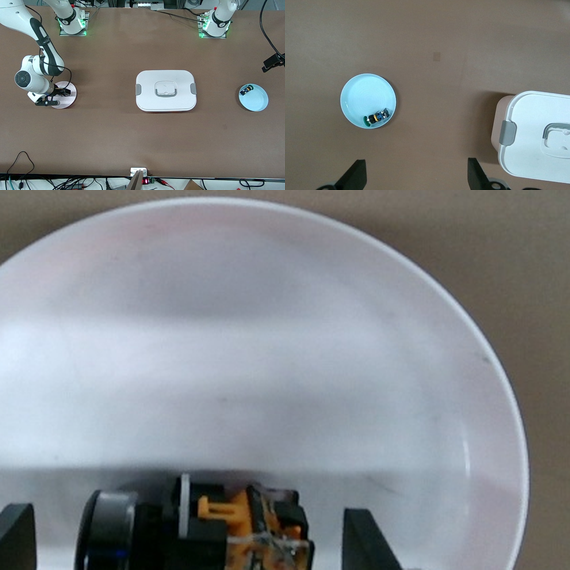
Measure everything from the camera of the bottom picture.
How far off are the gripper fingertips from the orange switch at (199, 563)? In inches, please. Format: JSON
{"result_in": 0.7}
